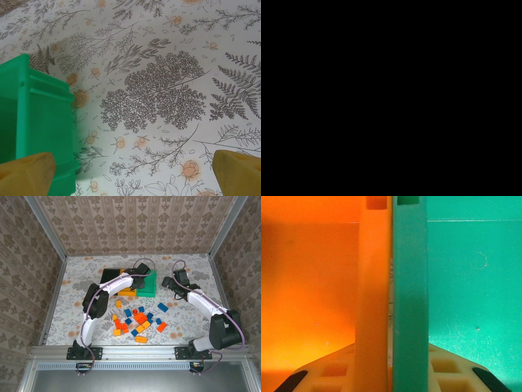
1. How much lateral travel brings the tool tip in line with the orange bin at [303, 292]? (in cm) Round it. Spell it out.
Six centimetres left
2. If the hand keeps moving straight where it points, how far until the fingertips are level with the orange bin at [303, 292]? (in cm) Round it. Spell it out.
Four centimetres
